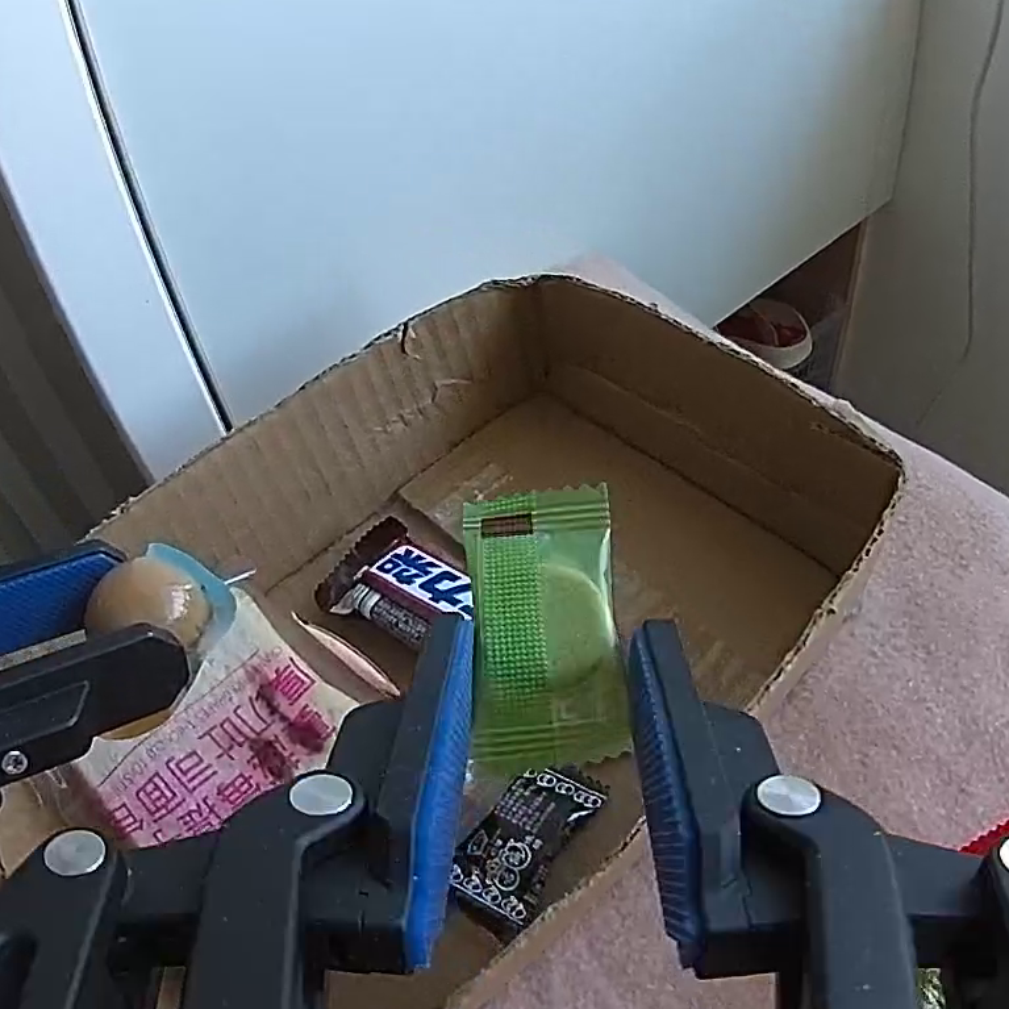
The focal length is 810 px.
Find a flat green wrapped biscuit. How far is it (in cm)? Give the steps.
Position in the image: (545, 626)
Edge pixels: (530, 491), (553, 765)
Size in pixels = √((553 - 530)² + (765 - 491)²) = 275 px
Physical size ≈ 4.5 cm
Distance from the camera = focal length × physical size / size in pixels = 810 × 4.5 / 275 = 13.3 cm
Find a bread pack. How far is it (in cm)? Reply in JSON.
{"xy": [196, 758], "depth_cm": 19.2}
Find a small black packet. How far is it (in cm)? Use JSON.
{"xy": [525, 837], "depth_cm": 20.1}
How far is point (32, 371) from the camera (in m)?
0.38
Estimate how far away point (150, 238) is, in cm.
26.6
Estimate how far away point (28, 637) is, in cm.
14.4
